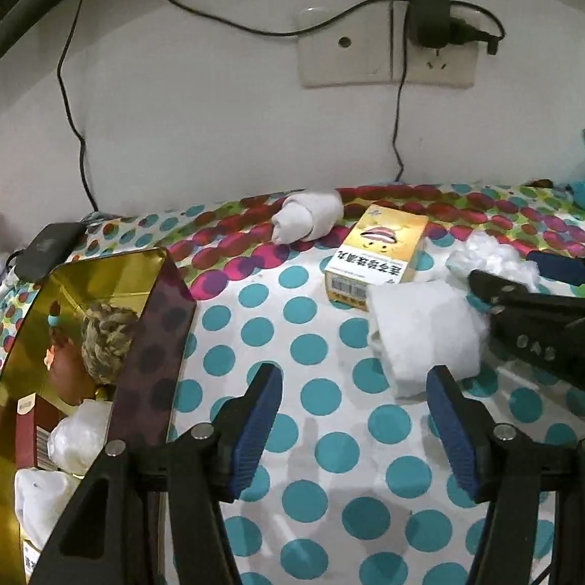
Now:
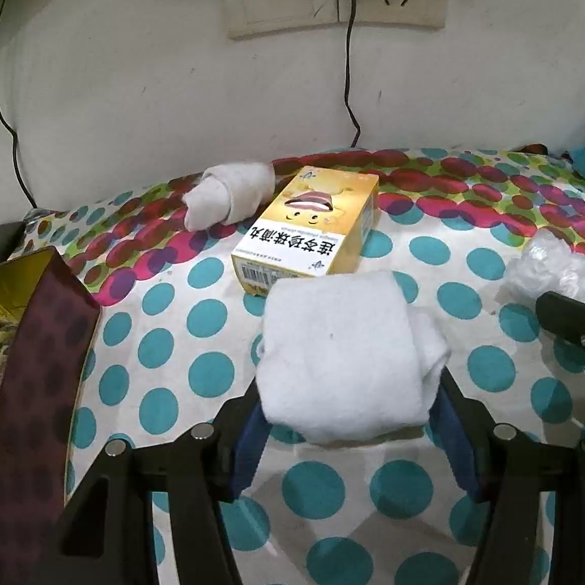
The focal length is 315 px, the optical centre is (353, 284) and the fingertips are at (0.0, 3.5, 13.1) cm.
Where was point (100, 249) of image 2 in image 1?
[183, 253]
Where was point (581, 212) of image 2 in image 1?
[576, 237]
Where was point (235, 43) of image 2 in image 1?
[307, 90]
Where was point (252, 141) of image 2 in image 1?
[313, 170]
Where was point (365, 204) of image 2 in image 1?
[419, 238]
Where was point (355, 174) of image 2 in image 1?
[409, 214]
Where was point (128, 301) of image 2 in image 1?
[224, 297]
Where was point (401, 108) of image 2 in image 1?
[437, 151]
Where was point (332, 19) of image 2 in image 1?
[387, 78]
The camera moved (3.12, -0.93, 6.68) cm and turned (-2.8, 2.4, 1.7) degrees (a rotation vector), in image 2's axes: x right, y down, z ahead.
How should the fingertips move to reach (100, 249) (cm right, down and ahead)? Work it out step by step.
Match in image 1: (183, 253)
Lens distortion: too large to triangulate
Estimated depth: about 19.3 cm
Right of the camera: about -20.5 cm
Down from the camera: about -2.8 cm
From the fingertips = (right, down, depth) - fingertips = (-20.5, -2.8, 19.3) - (0.0, 3.5, 13.1) = (-20.5, -6.3, 6.2) cm
Would closing now pinch that exact spot? no
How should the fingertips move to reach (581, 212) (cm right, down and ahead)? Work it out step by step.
Match in image 1: (576, 237)
Lens distortion: too large to triangulate
Estimated depth: about 20.6 cm
Right of the camera: about 19.1 cm
Down from the camera: about -6.1 cm
From the fingertips = (right, down, depth) - fingertips = (19.1, -6.1, 20.6) - (0.0, 3.5, 13.1) = (19.1, -9.6, 7.5) cm
Would closing now pinch that exact spot? no
